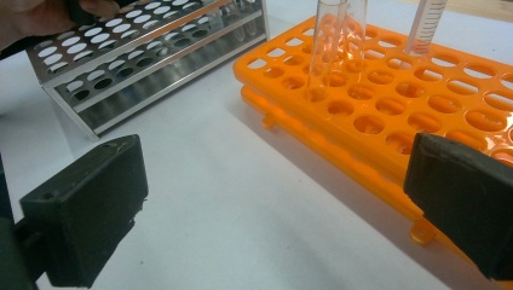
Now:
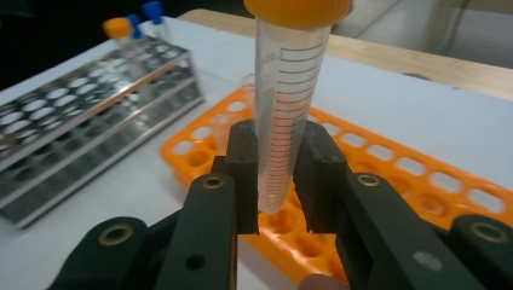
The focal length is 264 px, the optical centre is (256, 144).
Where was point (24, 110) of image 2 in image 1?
[103, 26]
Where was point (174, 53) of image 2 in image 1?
out of view
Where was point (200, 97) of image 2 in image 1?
[264, 34]
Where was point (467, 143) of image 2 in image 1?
out of view
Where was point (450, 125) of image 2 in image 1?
out of view
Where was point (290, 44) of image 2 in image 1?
out of view
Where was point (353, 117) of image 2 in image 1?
hidden
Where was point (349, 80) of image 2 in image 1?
hidden
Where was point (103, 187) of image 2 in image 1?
[170, 107]
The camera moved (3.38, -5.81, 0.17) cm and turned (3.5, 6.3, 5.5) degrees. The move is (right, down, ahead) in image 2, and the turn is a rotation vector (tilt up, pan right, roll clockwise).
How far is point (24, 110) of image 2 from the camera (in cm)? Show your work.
Same point in image 1: (103, 26)
Lens distortion: small
Without the rotation = (103, 26) rotated by (-3.5, -6.3, -5.5) degrees = (55, 54)
Shift in y = 54 - 110 = -56 px
Pixels from centre = 54 - 144 = -90 px
Depth = (focal length · move down - pixels from centre · move ahead) / shift = (264 · (-5.81) - (-90) · 0.17) / (-56) = (-1533.84 - (-15.3)) / (-56) = -1518.54 / (-56) = 27.1 cm
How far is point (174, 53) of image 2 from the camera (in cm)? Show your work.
Same point in image 1: out of view, so can't triangulate
Depth by eye ≈ 30.6 cm
